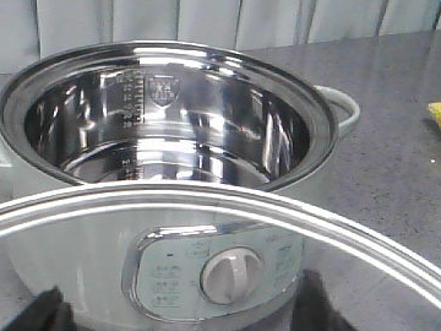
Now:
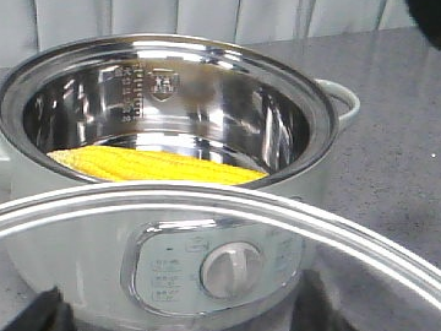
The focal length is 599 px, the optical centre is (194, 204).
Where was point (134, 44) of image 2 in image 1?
[135, 51]
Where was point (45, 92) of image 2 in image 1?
[47, 98]
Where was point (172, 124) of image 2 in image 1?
[172, 130]
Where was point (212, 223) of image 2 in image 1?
[213, 229]
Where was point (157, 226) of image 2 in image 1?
[158, 232]
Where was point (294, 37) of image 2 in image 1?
[294, 43]
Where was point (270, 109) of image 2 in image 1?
[270, 115]
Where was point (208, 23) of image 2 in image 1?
[209, 29]
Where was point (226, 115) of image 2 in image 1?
[226, 121]
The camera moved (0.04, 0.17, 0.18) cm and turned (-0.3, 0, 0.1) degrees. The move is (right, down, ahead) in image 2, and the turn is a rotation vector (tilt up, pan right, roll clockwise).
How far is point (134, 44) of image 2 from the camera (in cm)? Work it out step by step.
In image 1: (135, 51)
Lens distortion: small
Without the rotation = (135, 51) rotated by (0.3, 0, -0.1) degrees = (135, 48)
Parallax in y = 48 − 44 = 4 px, too small to triangulate
Depth ≈ 50.5 cm
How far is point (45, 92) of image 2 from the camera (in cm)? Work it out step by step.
In image 1: (47, 98)
Lens distortion: small
Without the rotation = (47, 98) rotated by (0.3, 0, -0.1) degrees = (47, 95)
Parallax in y = 95 − 92 = 3 px, too small to triangulate
Depth ≈ 44.7 cm
